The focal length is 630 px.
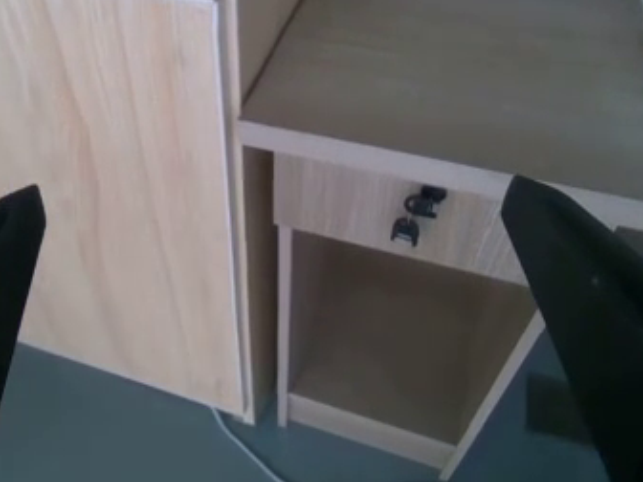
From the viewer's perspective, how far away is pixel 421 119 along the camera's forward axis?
0.521 m

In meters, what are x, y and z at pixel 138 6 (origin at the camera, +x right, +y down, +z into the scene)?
(-0.134, -0.172, 0.442)

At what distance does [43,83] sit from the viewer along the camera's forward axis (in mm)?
513

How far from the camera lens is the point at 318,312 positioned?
0.974 metres

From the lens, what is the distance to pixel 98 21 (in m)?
0.457

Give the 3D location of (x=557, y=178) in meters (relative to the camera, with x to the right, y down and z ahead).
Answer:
(0.168, -0.045, 0.492)

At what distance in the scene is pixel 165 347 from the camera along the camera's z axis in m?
0.802

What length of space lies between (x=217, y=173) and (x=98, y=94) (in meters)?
0.123

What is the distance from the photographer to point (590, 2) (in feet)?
2.088

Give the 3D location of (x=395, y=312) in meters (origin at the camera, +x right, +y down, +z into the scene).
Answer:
(0.108, 0.111, 1.003)

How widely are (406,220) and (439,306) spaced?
0.500 meters

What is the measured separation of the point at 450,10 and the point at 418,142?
0.619 feet

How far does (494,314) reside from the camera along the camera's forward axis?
34.03 inches

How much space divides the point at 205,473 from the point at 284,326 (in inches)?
12.86

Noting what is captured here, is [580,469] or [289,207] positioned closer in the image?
[289,207]

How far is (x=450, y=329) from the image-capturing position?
994mm

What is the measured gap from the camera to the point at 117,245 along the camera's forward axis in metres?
0.664

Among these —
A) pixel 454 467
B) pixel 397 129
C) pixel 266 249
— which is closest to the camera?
pixel 397 129

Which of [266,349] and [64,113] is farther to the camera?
[266,349]

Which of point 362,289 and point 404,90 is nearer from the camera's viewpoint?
point 404,90

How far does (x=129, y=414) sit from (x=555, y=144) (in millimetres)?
749

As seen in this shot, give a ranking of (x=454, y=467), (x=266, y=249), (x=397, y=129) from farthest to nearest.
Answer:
(x=454, y=467) > (x=266, y=249) > (x=397, y=129)

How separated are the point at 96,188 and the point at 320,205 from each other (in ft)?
0.739
